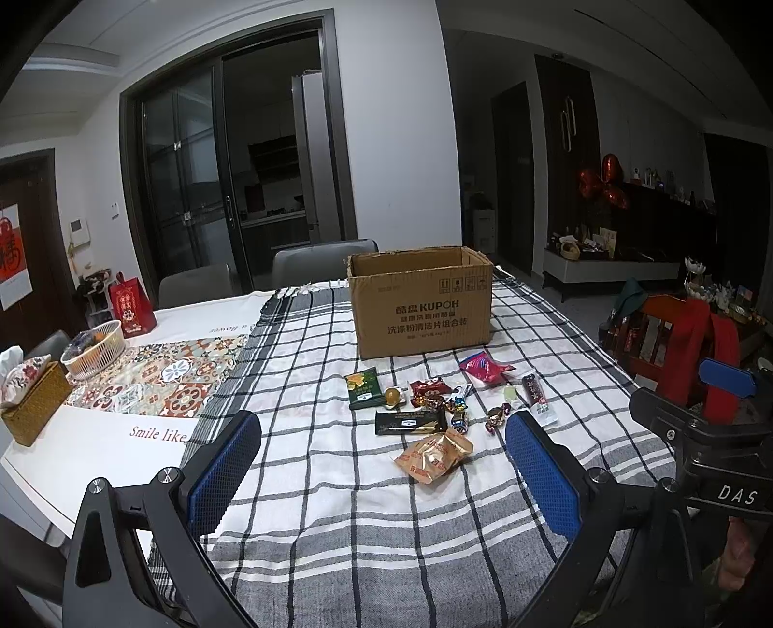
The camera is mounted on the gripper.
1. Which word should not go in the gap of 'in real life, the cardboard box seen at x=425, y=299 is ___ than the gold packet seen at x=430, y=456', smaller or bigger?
Smaller.
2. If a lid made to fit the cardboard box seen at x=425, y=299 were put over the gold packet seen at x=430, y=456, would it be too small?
No.
